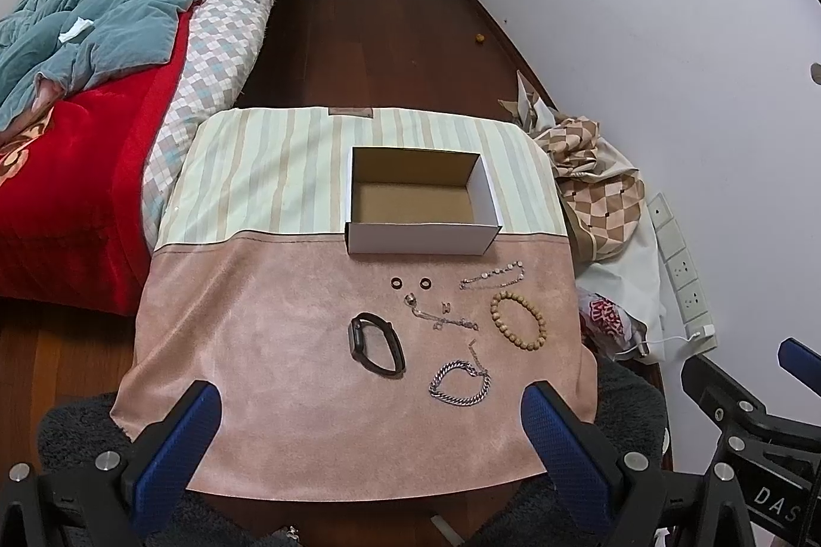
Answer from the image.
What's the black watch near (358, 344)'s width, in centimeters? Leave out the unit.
5.5

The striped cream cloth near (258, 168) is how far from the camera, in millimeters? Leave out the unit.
502

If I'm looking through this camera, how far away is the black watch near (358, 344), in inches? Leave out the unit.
15.9

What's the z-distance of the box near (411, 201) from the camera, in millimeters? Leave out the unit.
497

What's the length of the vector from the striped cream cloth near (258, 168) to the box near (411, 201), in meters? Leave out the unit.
0.227

